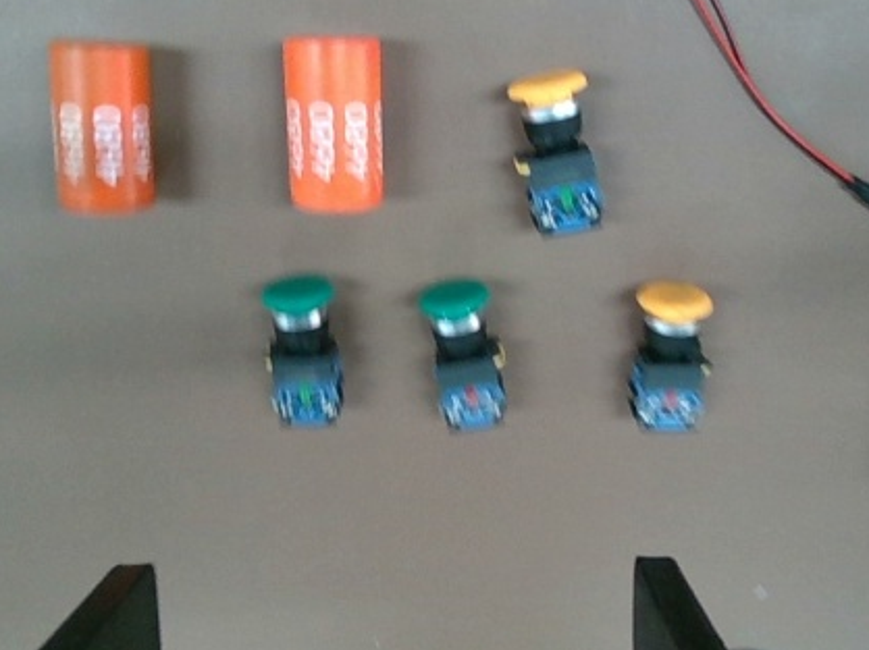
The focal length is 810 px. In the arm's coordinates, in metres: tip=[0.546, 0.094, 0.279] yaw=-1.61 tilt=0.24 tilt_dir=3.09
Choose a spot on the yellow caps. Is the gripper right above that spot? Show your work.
Yellow caps: at (551, 154)
Where the gripper would land: (431, 219)
Error right in the picture ≈ 0.062 m
Error up in the picture ≈ 0.038 m
Picture right, in the arm's axes = (cos(yaw), sin(yaw)) = (cos(-1.61), sin(-1.61)) = (-0.039, -0.999)
Picture up, in the arm's axes = (-sin(yaw), cos(yaw)) = (0.999, -0.039)
Move = error right × picture right + error up × picture up = 0.062 × (-0.039, -0.999) + 0.038 × (0.999, -0.039) = (0.036, -0.063) m
Target = tip + move = (0.546, 0.094) + (0.036, -0.063) = (0.582, 0.031) m
Length of the move = √(0.036² + (-0.063)²) = 0.073 m
Lined up (within 0.02 m)? 0.073 ≥ 0.02, so no
